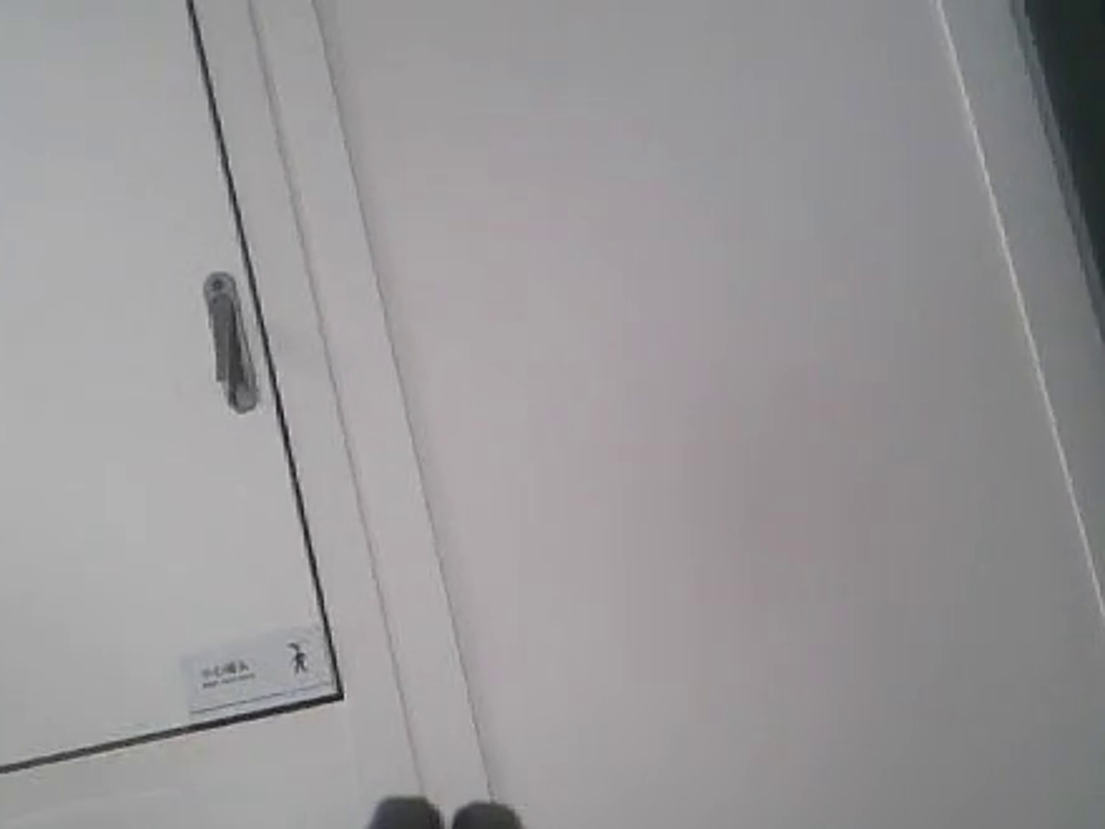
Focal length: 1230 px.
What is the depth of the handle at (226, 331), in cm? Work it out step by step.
Physical size ≈ 13.5 cm
Edge pixels: (215, 272), (243, 412)
Apparent size = sqrt((243 - 215)^2 + (412 - 272)^2) = 143 px
Distance from the camera = focal length * physical size / apparent size = 1230 * 13.5 / 143 = 116.1 cm
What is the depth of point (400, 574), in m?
1.188
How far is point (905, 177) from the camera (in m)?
1.141
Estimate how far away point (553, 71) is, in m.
1.170
